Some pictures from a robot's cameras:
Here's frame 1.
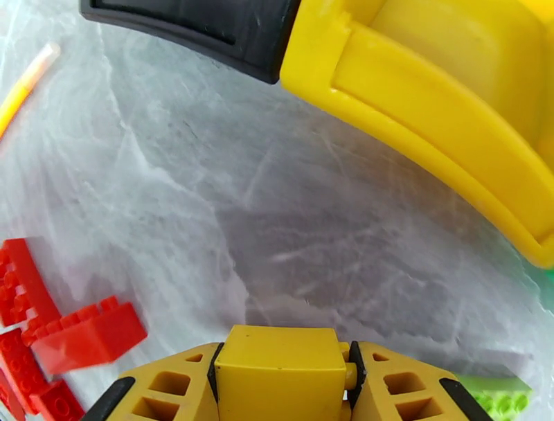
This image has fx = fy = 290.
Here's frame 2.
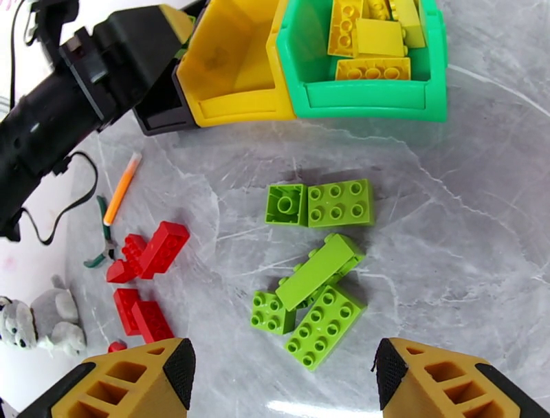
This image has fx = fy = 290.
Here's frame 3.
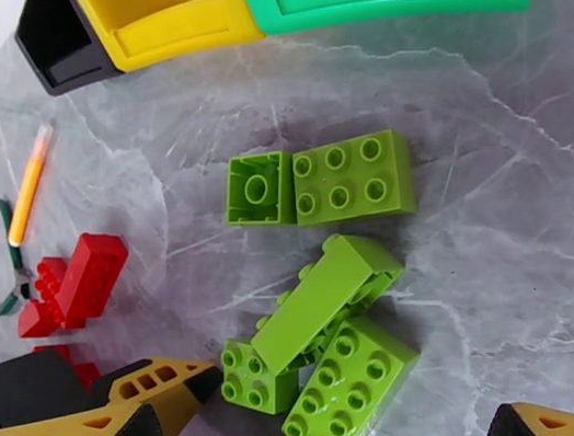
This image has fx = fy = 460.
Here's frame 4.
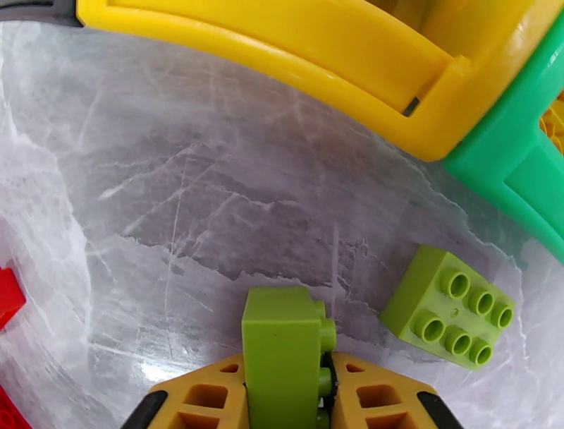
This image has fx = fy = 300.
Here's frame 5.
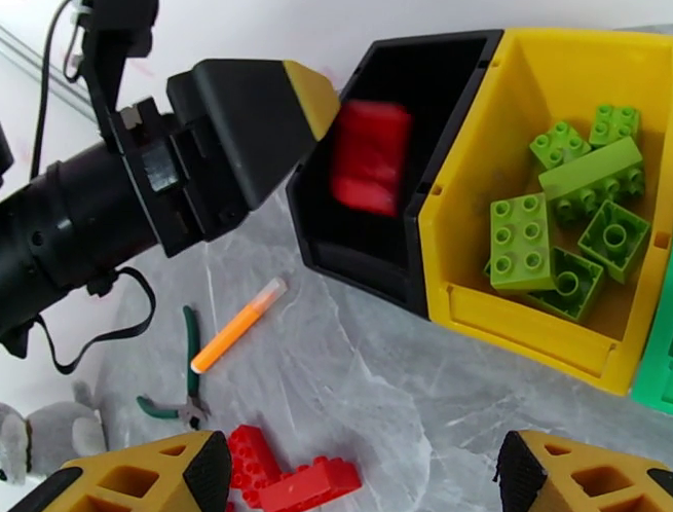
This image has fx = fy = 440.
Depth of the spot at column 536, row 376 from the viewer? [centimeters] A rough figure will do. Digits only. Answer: 22
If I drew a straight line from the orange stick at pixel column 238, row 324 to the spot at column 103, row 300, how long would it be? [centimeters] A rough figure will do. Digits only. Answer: 43
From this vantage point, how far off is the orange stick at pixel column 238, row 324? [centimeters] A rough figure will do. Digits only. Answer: 38
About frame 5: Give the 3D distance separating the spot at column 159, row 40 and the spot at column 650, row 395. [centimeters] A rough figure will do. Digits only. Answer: 58
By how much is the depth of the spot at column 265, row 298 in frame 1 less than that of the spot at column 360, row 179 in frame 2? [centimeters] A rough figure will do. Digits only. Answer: 11
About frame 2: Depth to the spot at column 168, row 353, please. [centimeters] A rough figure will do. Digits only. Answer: 7
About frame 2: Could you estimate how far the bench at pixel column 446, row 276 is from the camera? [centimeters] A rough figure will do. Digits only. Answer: 18
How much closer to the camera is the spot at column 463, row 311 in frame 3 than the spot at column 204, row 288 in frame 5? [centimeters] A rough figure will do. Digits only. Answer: 30
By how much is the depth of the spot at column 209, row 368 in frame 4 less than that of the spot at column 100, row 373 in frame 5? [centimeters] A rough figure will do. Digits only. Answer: 51
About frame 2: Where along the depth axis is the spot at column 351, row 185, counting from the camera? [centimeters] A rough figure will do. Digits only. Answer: 20
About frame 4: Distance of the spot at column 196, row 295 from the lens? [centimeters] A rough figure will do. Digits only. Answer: 10
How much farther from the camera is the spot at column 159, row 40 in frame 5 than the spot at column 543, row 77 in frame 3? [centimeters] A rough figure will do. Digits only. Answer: 30
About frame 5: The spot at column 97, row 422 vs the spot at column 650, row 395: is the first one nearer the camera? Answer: No
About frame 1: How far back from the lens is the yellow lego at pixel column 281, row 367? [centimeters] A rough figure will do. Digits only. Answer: 7
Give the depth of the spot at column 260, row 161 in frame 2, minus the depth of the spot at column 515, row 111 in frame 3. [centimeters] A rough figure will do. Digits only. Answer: 12
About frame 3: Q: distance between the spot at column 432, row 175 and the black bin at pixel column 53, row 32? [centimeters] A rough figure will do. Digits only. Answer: 33
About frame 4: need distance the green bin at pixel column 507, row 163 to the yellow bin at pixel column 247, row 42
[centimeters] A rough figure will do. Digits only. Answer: 7
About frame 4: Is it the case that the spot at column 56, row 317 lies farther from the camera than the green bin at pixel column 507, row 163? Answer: Yes
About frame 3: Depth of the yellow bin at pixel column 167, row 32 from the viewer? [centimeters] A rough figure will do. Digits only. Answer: 23
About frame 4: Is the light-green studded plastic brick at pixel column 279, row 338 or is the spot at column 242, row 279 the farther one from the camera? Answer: spot at column 242, row 279
